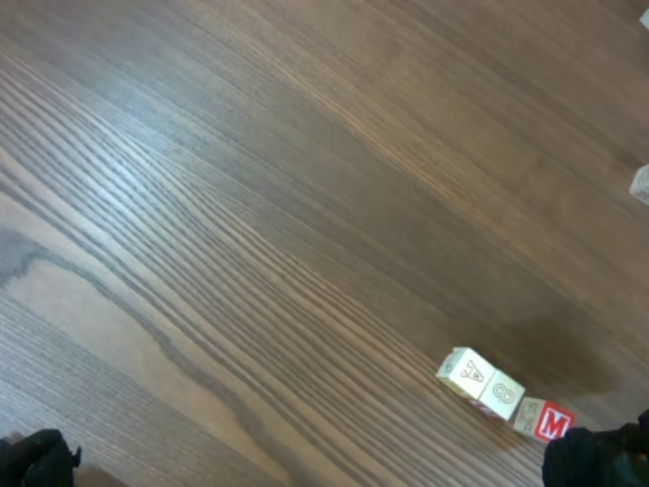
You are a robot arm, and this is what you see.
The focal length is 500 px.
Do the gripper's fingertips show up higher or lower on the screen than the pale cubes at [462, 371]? Lower
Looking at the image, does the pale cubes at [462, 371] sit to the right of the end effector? Yes
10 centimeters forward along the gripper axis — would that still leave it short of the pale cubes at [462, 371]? Yes
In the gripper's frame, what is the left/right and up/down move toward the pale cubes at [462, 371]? Right by 11.5 centimeters, then down by 16.6 centimeters
